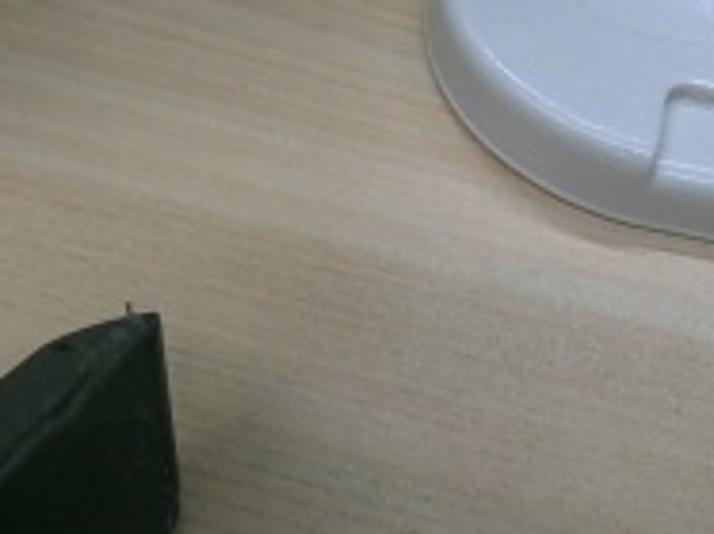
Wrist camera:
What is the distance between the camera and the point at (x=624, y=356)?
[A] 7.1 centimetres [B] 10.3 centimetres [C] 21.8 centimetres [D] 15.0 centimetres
B
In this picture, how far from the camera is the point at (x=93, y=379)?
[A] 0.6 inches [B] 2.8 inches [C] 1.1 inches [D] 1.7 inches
B
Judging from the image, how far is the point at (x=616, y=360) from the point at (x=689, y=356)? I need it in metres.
0.009 metres.
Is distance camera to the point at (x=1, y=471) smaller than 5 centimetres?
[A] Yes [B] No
B
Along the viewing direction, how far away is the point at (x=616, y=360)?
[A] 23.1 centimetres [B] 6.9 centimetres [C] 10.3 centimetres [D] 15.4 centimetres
C
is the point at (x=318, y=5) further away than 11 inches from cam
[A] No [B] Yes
A
